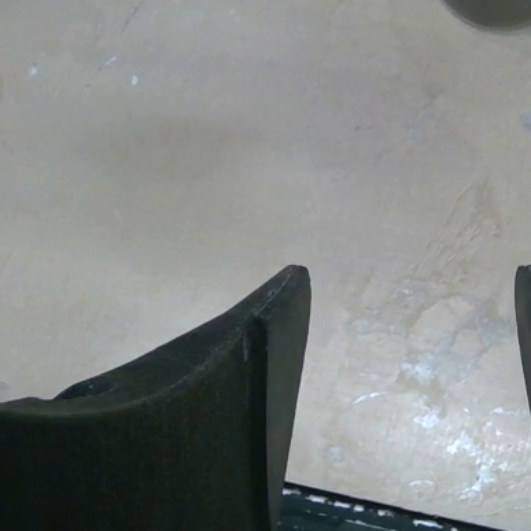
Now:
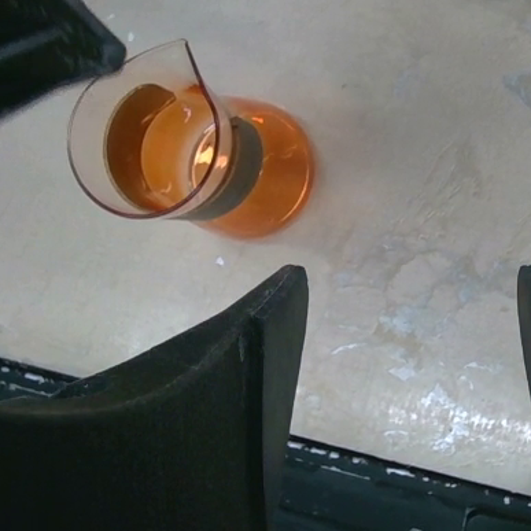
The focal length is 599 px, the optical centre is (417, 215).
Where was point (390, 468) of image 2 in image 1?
[417, 520]
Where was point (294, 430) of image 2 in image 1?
[315, 480]
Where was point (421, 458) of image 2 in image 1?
[448, 508]
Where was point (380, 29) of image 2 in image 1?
[394, 69]
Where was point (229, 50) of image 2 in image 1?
[238, 92]
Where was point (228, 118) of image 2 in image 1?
moved
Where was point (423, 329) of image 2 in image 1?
[446, 376]
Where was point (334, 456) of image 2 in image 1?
[358, 509]
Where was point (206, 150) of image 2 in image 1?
moved
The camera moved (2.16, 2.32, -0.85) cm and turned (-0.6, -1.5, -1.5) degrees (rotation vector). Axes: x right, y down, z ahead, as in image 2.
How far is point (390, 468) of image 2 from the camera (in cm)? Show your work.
Match in image 1: (417, 520)
Lens distortion: small
With the camera's turn undone = (417, 520) rotated by (0.6, 1.5, 1.5) degrees = (425, 512)
Disparity in y = 512 − 468 = 44 px
Pixels from centre = 512 − 215 = 297 px
Depth = (focal length × move down − pixels from centre × move ahead) ÷ disparity = (599 × 2.32 − 297 × (-0.85)) ÷ 44 = (1389.68 − (-252.45)) ÷ 44 = 1642.13 ÷ 44 = 37.3 cm
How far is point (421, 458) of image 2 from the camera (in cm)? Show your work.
Match in image 1: (448, 508)
Lens distortion: small
With the camera's turn undone = (448, 508) rotated by (0.6, 1.5, 1.5) degrees = (456, 502)
Disparity in y = 502 − 458 = 44 px
Pixels from centre = 502 − 215 = 287 px
Depth = (focal length × move down − pixels from centre × move ahead) ÷ disparity = (599 × 2.32 − 287 × (-0.85)) ÷ 44 = (1389.68 − (-243.95)) ÷ 44 = 1633.63 ÷ 44 = 37.1 cm
